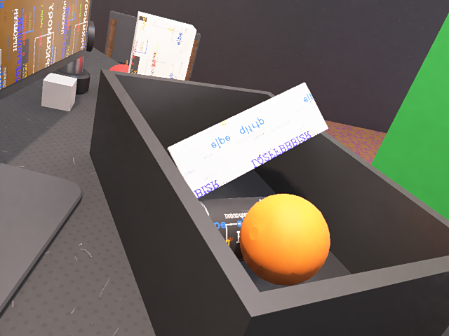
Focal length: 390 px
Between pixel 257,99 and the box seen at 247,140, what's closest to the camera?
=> box seen at 247,140
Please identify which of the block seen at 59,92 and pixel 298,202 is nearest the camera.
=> pixel 298,202
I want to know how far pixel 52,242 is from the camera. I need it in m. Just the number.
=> 0.364
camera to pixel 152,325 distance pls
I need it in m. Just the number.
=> 0.317
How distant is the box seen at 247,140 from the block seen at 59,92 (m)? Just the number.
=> 0.368
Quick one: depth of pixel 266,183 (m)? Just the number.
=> 0.591
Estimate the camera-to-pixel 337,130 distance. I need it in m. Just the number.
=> 4.100
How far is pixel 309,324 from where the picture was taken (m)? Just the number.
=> 0.231
